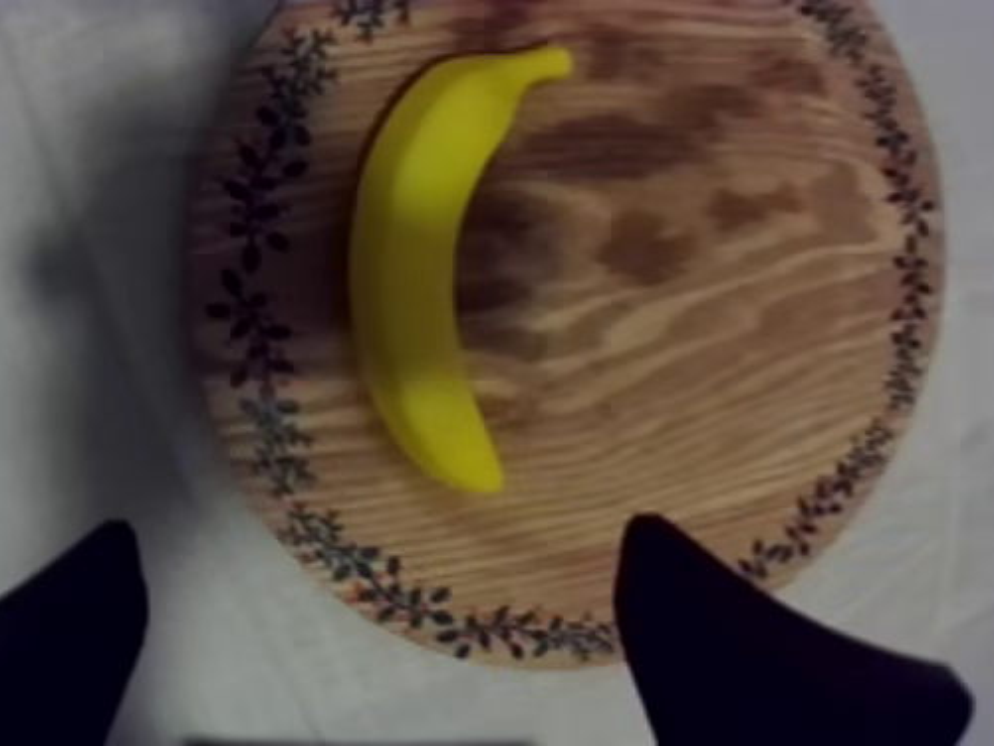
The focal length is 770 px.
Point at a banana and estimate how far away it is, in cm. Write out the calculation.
Pixel: (417, 280)
Opposite edges: (409, 457), (478, 54)
Size in pixels = sqrt((478 - 409)**2 + (457 - 54)**2) = 409 px
Physical size ~ 12.5 cm
Depth = focal length * physical size / size in pixels = 770 * 12.5 / 409 = 23.5 cm
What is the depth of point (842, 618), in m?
0.335
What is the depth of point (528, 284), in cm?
25.4
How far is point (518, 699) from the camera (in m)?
0.308
